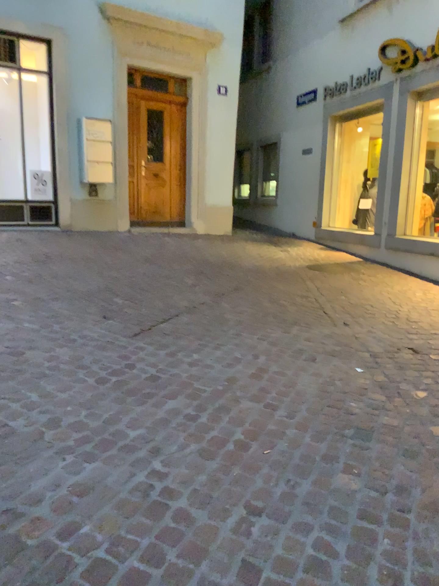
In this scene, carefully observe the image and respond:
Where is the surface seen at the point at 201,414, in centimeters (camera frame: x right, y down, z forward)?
(-9, 66, 249)

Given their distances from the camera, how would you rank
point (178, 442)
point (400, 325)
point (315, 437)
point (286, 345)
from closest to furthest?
point (178, 442), point (315, 437), point (286, 345), point (400, 325)

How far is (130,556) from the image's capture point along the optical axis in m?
1.57

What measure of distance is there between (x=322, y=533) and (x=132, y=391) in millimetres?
1286

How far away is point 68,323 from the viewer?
3.56m

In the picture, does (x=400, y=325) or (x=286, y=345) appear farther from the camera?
(x=400, y=325)

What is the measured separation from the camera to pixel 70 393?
2.55 meters

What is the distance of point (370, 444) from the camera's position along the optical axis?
7.65 ft

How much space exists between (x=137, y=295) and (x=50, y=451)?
8.01 feet

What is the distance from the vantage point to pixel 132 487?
1876mm

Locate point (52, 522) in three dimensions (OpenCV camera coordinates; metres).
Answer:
(-0.57, 0.81, 1.67)

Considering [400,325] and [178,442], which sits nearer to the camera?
[178,442]

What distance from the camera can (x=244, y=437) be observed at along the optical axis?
2314 mm

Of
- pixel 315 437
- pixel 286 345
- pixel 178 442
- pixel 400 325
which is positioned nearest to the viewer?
pixel 178 442

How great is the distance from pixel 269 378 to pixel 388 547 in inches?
54.3

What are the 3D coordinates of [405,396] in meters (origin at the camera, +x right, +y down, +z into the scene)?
(1.11, 0.65, 2.89)

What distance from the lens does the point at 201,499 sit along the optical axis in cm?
186

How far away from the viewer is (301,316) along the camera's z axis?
14.1 feet

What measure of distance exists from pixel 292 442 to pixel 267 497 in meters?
0.44

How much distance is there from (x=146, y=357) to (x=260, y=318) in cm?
133

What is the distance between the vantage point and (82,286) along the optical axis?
4.49 m

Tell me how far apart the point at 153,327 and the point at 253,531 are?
2.11 m
